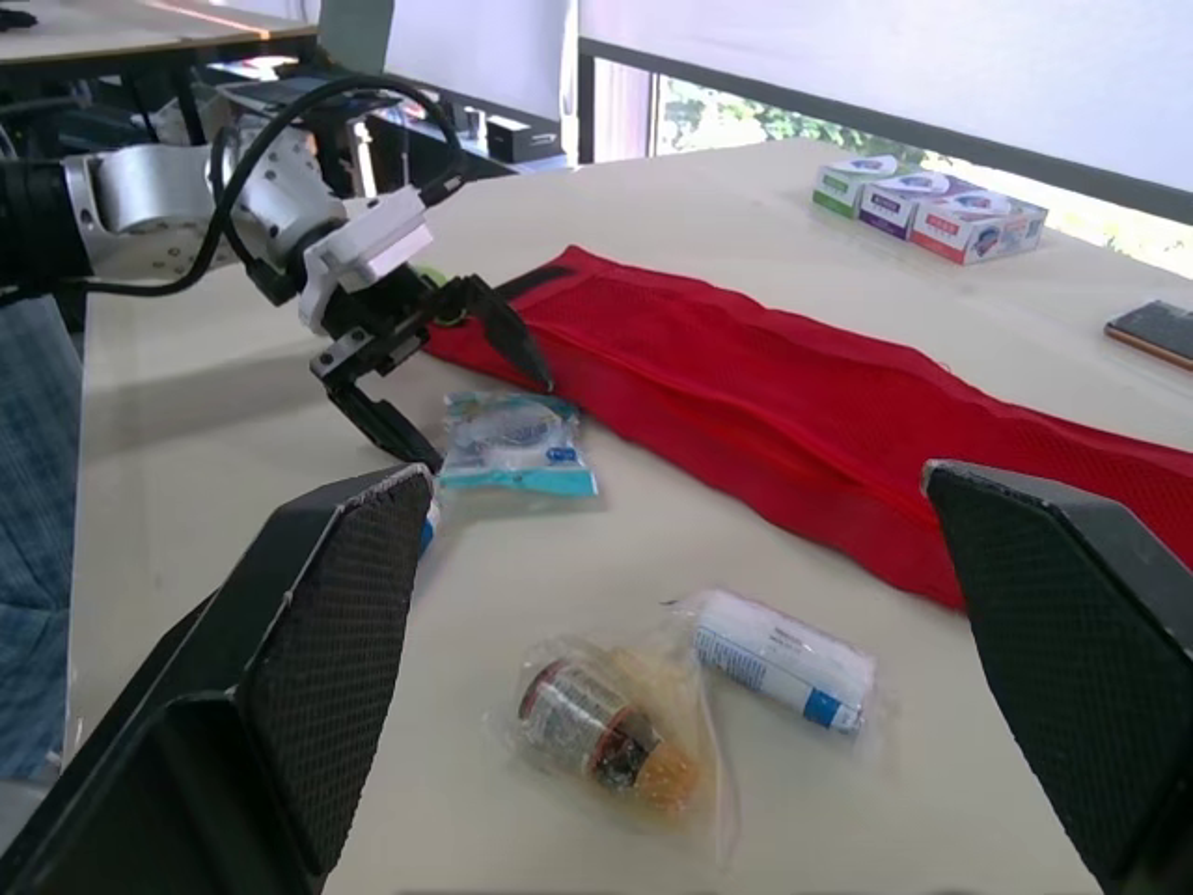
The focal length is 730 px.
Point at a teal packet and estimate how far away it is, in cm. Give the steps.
Pixel: (511, 439)
Edges: (450, 439), (576, 447)
Span in pixels = sqrt((576 - 450)^2 + (447 - 439)^2) = 126 px
Real span ≈ 6.8 cm
Distance = focal length * real span / span in pixels = 730 * 6.8 / 126 = 39.4 cm
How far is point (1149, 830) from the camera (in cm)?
6.2
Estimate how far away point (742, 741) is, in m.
0.244
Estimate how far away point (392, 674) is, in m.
0.087
